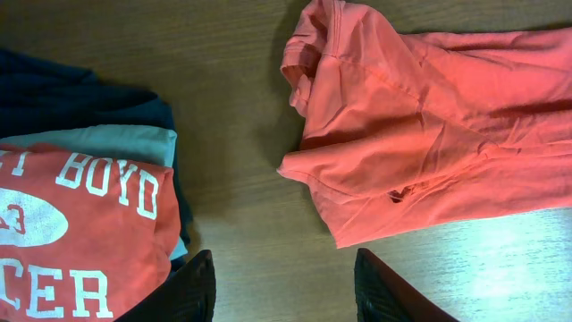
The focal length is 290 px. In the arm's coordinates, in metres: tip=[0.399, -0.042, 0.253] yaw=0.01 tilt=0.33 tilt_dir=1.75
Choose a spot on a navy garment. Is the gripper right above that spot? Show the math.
Navy garment: pixel (54, 97)
Spot straight below the gripper: (297, 165)
Error right in the image ≈ -0.278 m
Error up in the image ≈ 0.074 m
Image right, in the arm's axes = (cos(yaw), sin(yaw)) = (cos(0.01), sin(0.01)) = (1.000, 0.010)
Image up, in the arm's axes = (-sin(yaw), cos(yaw)) = (-0.010, 1.000)
Move = error right × image right + error up × image up = -0.278 × (1.000, 0.010) + 0.074 × (-0.010, 1.000) = (-0.279, 0.071) m
Target = tip + move = (0.399, -0.042) + (-0.279, 0.071) = (0.120, 0.029) m
Length of the move = √((-0.279)² + 0.071²) = 0.288 m
Lined up (within 0.02 m)? 0.288 ≥ 0.02, so no
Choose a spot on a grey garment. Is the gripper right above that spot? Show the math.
Grey garment: pixel (141, 143)
Spot straight below the gripper: (297, 165)
Error right in the image ≈ -0.157 m
Error up in the image ≈ 0.025 m
Image right, in the arm's axes = (cos(yaw), sin(yaw)) = (cos(0.01), sin(0.01)) = (1.000, 0.010)
Image up, in the arm's axes = (-sin(yaw), cos(yaw)) = (-0.010, 1.000)
Move = error right × image right + error up × image up = -0.157 × (1.000, 0.010) + 0.025 × (-0.010, 1.000) = (-0.157, 0.023) m
Target = tip + move = (0.399, -0.042) + (-0.157, 0.023) = (0.242, -0.019) m
Length of the move = √((-0.157)² + 0.023²) = 0.159 m
Lined up (within 0.02 m)? 0.159 ≥ 0.02, so no
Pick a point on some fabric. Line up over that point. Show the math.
Fabric: pixel (435, 146)
Spot straight below the gripper: (297, 165)
Error right in the image ≈ 0.162 m
Error up in the image ≈ 0.021 m
Image right, in the arm's axes = (cos(yaw), sin(yaw)) = (cos(0.01), sin(0.01)) = (1.000, 0.010)
Image up, in the arm's axes = (-sin(yaw), cos(yaw)) = (-0.010, 1.000)
Move = error right × image right + error up × image up = 0.162 × (1.000, 0.010) + 0.021 × (-0.010, 1.000) = (0.162, 0.023) m
Target = tip + move = (0.399, -0.042) + (0.162, 0.023) = (0.561, -0.019) m
Length of the move = √(0.162² + 0.023²) = 0.164 m
Lined up already (within 0.02 m)? 0.164 ≥ 0.02, so no
